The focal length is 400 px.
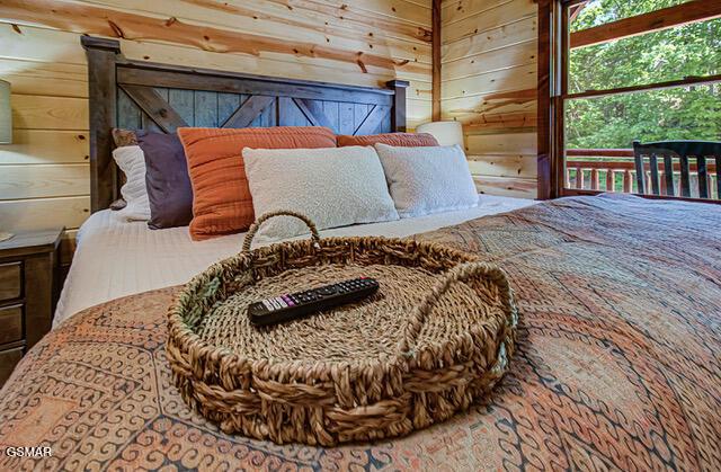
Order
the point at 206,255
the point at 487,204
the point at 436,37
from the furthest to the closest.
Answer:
the point at 436,37, the point at 487,204, the point at 206,255

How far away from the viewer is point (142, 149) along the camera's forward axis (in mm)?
1664

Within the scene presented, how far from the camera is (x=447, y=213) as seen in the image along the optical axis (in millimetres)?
1867

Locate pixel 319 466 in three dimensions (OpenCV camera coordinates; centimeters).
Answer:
(-4, 20, 35)

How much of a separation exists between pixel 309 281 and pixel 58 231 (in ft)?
5.30

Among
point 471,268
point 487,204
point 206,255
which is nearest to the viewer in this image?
point 471,268

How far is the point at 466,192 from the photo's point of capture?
1.97 m

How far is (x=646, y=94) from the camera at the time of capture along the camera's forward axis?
2248mm

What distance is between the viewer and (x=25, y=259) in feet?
4.79

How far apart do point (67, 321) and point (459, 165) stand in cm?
173

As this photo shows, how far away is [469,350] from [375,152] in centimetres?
151

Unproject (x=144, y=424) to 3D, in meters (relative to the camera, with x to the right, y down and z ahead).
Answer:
(-0.21, 0.19, 0.40)

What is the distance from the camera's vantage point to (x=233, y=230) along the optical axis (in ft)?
4.80

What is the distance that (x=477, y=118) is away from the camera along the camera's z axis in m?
3.04

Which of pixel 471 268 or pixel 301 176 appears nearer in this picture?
pixel 471 268

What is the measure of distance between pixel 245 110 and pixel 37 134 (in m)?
0.95

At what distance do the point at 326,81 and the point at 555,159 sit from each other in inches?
62.8

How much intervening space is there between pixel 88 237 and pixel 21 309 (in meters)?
0.35

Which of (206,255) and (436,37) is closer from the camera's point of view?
(206,255)

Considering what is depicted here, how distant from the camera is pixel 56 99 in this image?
6.06 ft

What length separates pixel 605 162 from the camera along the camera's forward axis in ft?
8.29

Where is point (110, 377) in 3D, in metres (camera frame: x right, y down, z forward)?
(-0.30, 0.17, 0.48)
